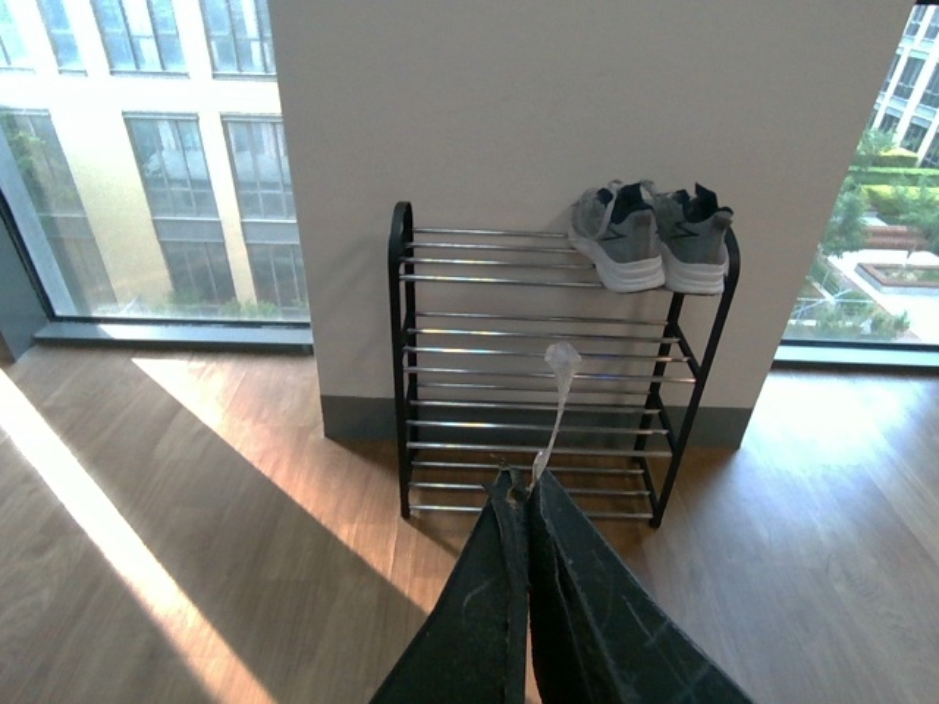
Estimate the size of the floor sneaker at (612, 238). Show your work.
True span ≈ 14.3 cm
Edge pixels: (604, 188), (622, 290)
Span in the image = √((622 - 604)² + (290 - 188)²) = 104 px
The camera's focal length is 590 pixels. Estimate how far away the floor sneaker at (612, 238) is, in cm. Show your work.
Distance from the camera = focal length × true span / span in the image = 590 × 14.3 / 104 = 81.1 cm
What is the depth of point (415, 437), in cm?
119.3
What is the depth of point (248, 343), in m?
1.496
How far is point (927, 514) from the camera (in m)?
1.055
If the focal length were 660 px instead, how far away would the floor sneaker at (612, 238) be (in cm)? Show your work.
Distance from the camera = focal length × true span / span in the image = 660 × 14.3 / 104 = 90.8 cm
